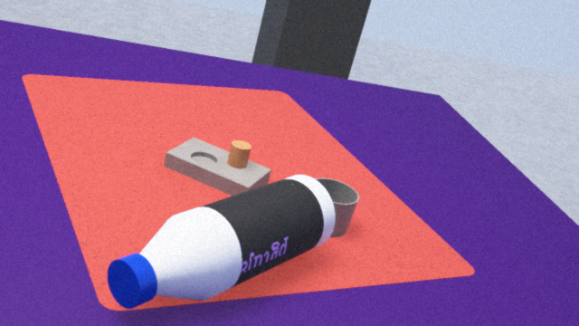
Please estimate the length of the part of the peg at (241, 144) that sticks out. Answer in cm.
1.9
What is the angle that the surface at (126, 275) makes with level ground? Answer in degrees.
90
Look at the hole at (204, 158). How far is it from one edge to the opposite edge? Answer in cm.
2.4
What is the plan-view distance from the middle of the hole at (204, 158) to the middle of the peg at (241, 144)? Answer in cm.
3.0
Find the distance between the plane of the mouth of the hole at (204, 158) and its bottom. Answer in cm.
0.4
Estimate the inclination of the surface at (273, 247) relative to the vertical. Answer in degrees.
15
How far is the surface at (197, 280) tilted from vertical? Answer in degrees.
4
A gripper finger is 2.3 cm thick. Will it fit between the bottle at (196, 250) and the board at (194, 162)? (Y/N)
Y
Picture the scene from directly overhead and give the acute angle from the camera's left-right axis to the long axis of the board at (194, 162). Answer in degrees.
23
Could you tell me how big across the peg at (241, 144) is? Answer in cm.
1.8
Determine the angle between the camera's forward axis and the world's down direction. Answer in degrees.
66
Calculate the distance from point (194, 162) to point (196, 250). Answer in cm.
18.9
